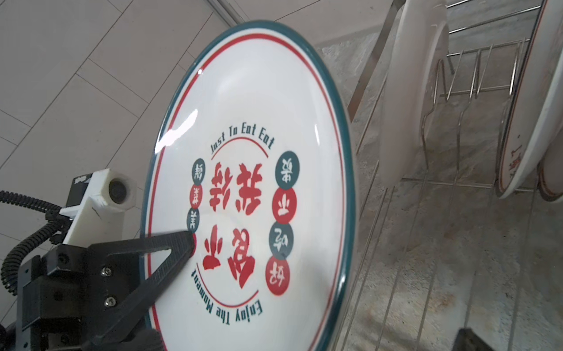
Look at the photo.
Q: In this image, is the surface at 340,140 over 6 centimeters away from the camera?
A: Yes
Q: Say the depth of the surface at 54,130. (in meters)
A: Depth: 0.588 meters.
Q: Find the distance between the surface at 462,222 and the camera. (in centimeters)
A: The depth is 27.8 centimeters.
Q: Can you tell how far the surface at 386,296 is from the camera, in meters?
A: Close to 0.292 meters.
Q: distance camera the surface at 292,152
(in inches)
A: Roughly 5.8 inches from the viewpoint.
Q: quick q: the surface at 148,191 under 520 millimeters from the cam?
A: Yes
